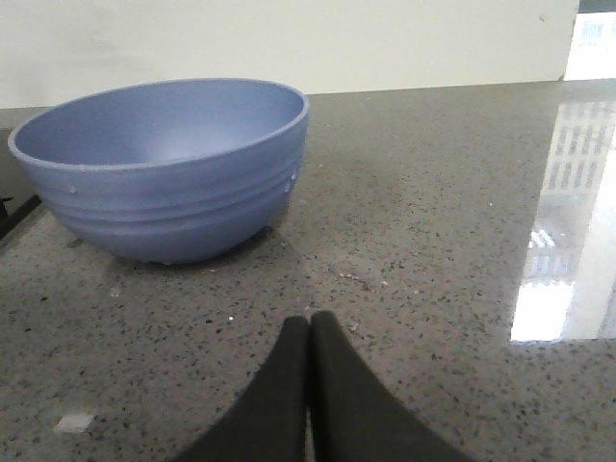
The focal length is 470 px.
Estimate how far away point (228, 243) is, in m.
0.238
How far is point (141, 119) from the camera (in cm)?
30.9
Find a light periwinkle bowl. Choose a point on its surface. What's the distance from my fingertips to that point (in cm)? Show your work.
Where the fingertips would meet: at (314, 348), depth ~ 11.7 cm
Light periwinkle bowl: at (166, 172), depth ~ 18.8 cm
Forward = object depth - fingertip depth = 18.8 - 11.7 = 7.1 cm
Right of the fingertips ~ -5.9 cm
Down from the fingertips ~ -5.1 cm
Total distance = sqrt(forward**2 + right**2 + down**2) = sqrt(7.1**2 + (-5.9)**2 + (-5.1)**2) = 10.5 cm
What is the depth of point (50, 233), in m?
0.295
